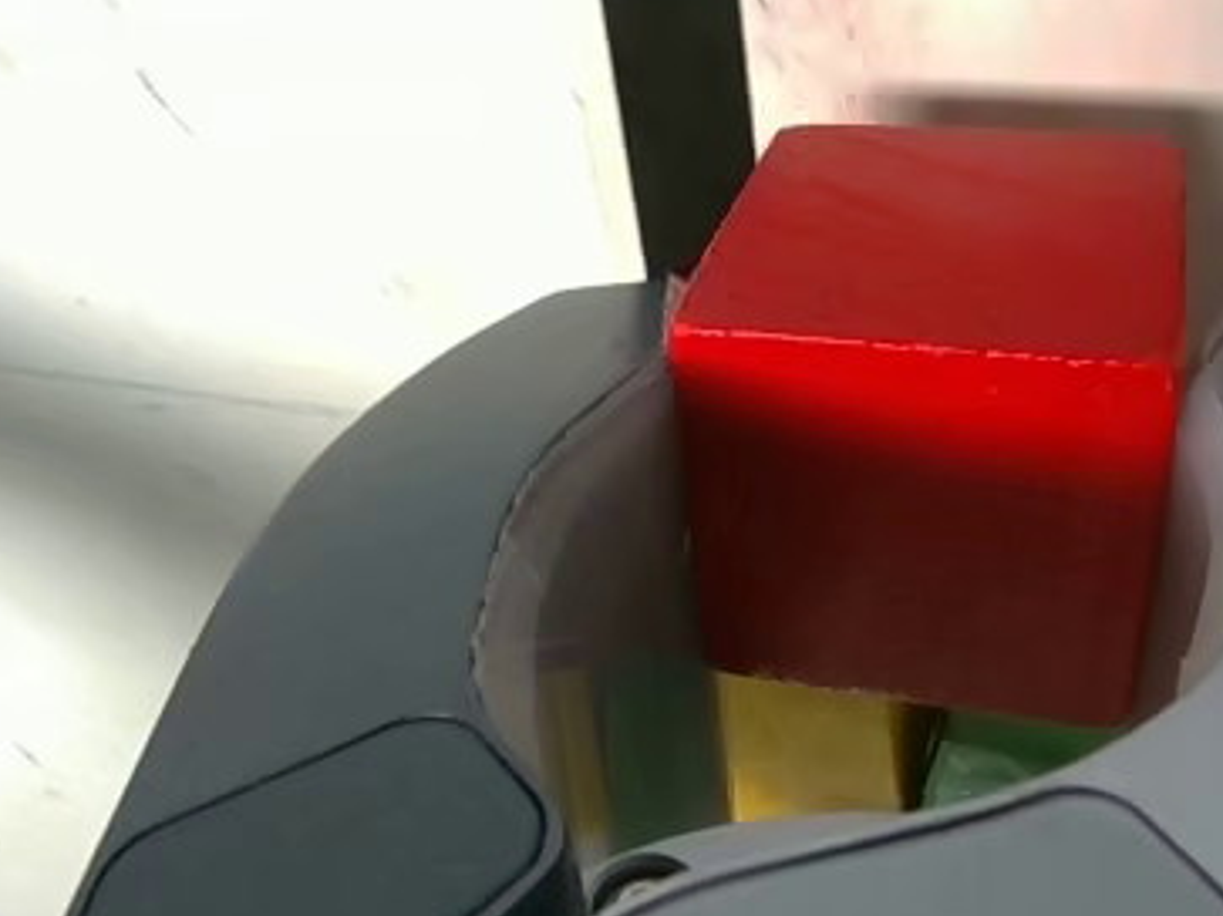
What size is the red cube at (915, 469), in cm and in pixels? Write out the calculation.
Physical size ≈ 5.5 cm
Edge pixels: (893, 695), (950, 129)
Apparent size = √((950 - 893)² + (695 - 129)²) = 569 px
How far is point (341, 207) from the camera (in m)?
0.20
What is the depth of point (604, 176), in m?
0.18
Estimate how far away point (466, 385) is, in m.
0.11
